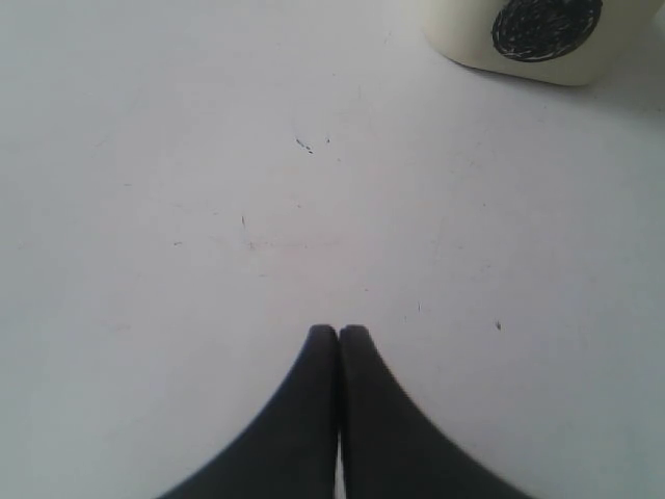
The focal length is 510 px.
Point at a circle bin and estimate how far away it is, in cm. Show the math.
Position in the image: (468, 41)
Edges: (430, 43), (630, 43)
Size in the image = 630 - 430 = 200 px
Actual size ≈ 16.4 cm
Distance = focal length · actual size / size in the image = 510 · 16.4 / 200 = 41.8 cm
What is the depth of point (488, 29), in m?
0.403
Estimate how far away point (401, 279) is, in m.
0.290
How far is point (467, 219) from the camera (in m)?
0.330
